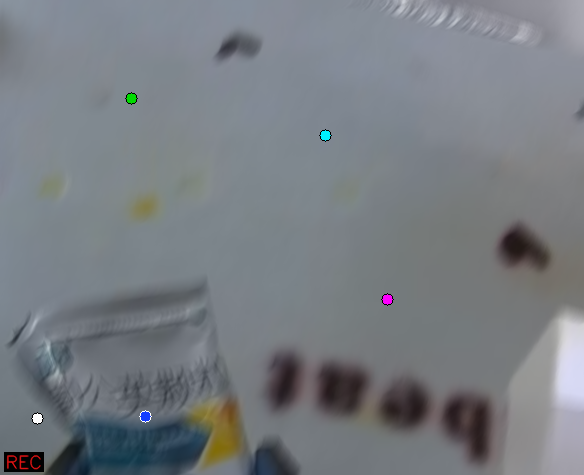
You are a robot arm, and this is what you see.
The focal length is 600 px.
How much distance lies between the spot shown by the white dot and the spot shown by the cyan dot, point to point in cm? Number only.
21.3
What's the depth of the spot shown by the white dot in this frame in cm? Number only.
20.3
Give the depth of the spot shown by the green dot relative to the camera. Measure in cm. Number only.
34.4
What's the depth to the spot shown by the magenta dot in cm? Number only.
25.8
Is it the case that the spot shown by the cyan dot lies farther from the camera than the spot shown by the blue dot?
yes
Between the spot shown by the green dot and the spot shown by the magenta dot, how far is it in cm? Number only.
19.5
